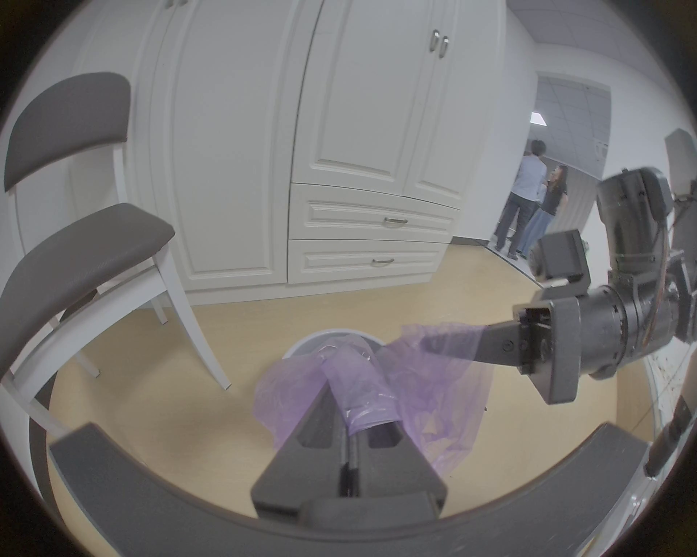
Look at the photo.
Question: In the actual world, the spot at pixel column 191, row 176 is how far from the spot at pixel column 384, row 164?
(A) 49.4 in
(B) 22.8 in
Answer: (B) 22.8 in

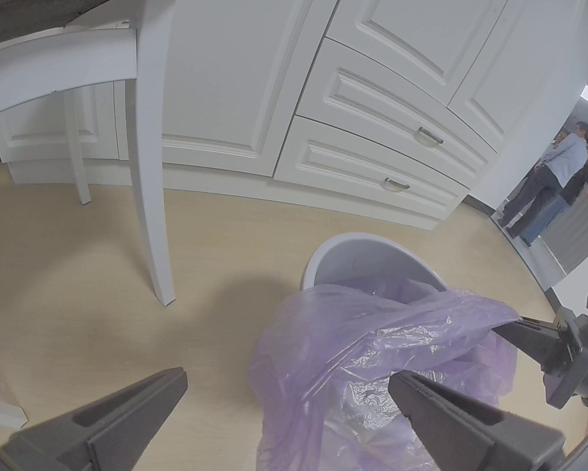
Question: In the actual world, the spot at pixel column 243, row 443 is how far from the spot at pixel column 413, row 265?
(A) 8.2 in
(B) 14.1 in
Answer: (B) 14.1 in

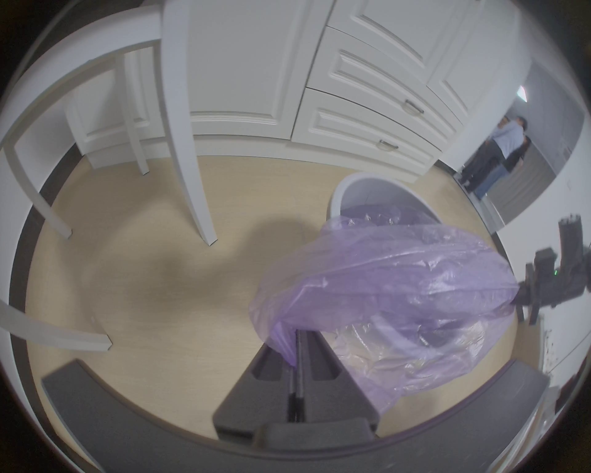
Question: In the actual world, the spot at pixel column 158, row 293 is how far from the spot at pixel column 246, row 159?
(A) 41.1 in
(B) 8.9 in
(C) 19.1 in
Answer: (C) 19.1 in

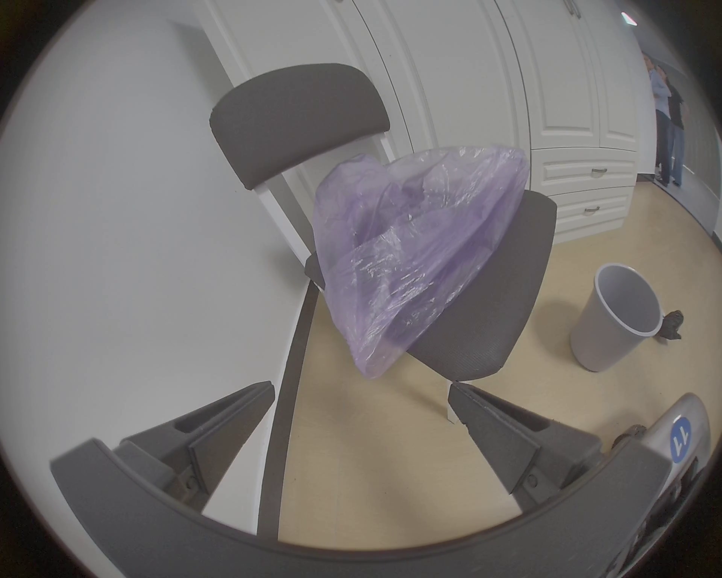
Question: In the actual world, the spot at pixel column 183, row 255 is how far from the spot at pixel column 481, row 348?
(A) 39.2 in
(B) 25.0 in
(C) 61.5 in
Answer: (B) 25.0 in

